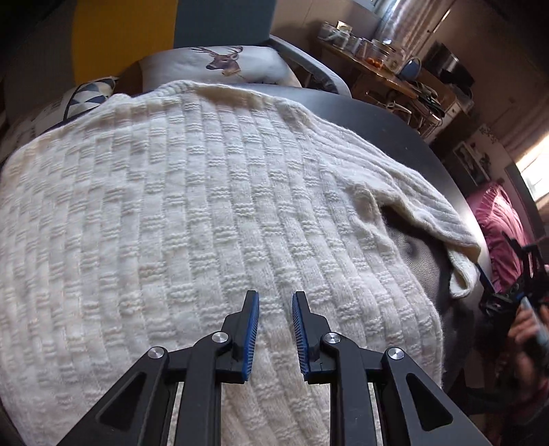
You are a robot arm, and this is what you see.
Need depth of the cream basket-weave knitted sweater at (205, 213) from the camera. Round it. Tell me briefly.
The camera is 14 cm from the cream basket-weave knitted sweater at (205, 213).
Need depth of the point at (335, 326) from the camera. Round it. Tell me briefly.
The camera is 12 cm from the point at (335, 326).
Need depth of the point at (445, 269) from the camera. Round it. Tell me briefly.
The camera is 22 cm from the point at (445, 269).
